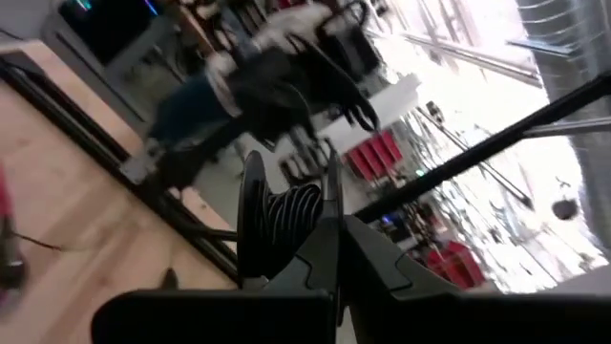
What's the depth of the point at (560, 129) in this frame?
25 inches from the camera.
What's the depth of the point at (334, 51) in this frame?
12 inches from the camera.
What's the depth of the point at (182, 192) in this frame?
34 inches from the camera.
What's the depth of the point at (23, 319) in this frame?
17 inches from the camera.
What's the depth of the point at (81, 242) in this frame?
22 inches from the camera.
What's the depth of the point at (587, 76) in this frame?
91 inches from the camera.
